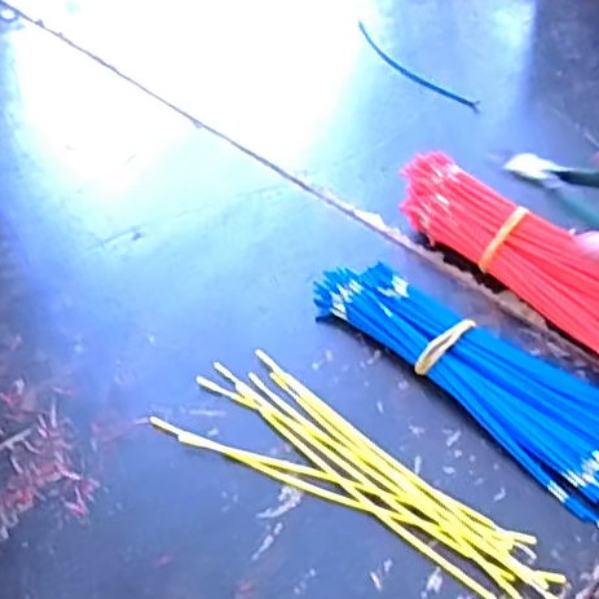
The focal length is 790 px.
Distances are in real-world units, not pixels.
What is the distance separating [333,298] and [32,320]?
20.7 cm

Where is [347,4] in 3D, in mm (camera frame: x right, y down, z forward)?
(50, -300, 813)

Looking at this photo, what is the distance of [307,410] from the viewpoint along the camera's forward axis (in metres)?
0.493

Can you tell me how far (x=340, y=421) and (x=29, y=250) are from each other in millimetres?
281

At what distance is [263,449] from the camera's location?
1.569 ft

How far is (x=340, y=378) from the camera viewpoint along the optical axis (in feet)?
1.670

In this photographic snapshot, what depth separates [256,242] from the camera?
1.954 ft

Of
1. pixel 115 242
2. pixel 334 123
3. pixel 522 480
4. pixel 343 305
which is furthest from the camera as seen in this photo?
pixel 334 123

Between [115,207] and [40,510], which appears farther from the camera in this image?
[115,207]

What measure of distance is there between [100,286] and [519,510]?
0.330 m

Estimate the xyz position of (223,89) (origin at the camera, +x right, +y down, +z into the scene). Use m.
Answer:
(-0.066, -0.186, 0.720)

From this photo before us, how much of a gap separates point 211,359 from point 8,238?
20.6 cm

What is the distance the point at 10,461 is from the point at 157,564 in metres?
0.119

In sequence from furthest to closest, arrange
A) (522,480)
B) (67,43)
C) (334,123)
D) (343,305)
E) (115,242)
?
1. (67,43)
2. (334,123)
3. (115,242)
4. (343,305)
5. (522,480)

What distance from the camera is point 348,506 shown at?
444mm

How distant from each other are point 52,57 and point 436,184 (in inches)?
16.19

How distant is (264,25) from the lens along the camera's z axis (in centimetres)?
79.1

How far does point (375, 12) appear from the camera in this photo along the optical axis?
0.803 meters

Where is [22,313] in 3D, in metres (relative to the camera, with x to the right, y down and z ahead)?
(-0.189, 0.010, 0.571)

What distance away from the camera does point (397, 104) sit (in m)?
0.699

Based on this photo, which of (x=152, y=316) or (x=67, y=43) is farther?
(x=67, y=43)

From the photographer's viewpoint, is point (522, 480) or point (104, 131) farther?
point (104, 131)

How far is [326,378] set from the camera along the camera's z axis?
1.676ft
